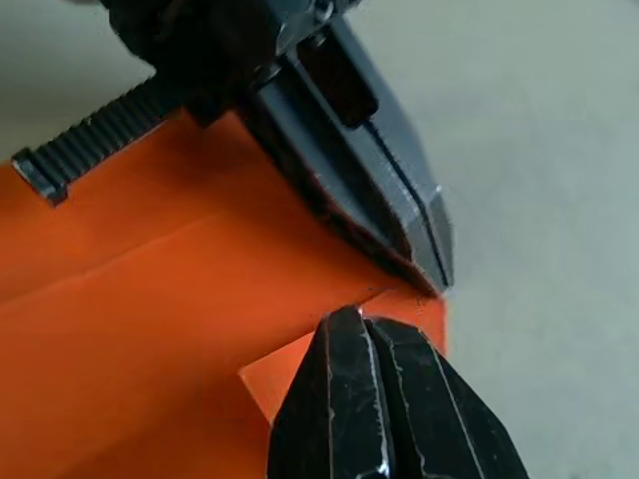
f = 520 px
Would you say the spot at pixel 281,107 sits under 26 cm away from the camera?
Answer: Yes.
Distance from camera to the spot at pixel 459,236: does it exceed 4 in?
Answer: Yes.
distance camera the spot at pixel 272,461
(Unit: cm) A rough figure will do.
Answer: ~6 cm.
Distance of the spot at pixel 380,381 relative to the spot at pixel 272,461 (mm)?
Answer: ~18 mm.
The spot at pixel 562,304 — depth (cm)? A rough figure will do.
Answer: ~15 cm.
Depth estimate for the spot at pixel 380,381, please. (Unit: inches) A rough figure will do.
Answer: ~3 in.
